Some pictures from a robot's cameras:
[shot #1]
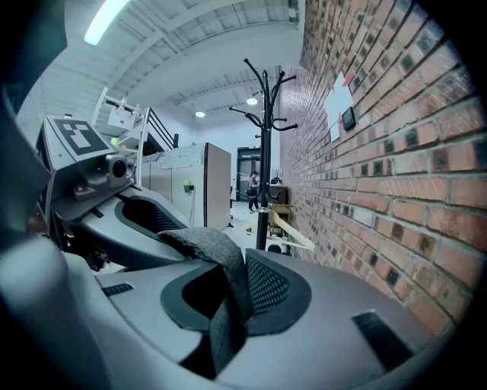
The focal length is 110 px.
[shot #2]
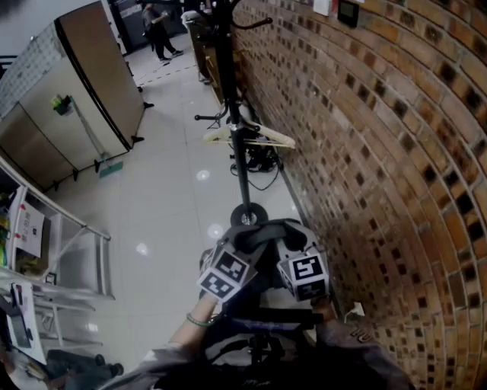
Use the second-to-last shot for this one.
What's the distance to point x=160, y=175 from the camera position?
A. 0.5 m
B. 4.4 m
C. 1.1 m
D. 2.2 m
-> D
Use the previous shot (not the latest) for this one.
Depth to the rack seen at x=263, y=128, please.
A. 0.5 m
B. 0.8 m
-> A
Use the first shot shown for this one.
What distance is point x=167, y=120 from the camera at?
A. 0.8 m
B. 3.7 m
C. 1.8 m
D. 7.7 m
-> B
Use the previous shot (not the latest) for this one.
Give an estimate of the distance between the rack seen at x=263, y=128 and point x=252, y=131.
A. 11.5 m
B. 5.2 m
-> B
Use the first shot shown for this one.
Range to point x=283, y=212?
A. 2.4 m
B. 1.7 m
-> B
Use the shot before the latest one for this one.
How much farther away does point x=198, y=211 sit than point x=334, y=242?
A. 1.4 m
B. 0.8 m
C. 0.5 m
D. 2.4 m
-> A
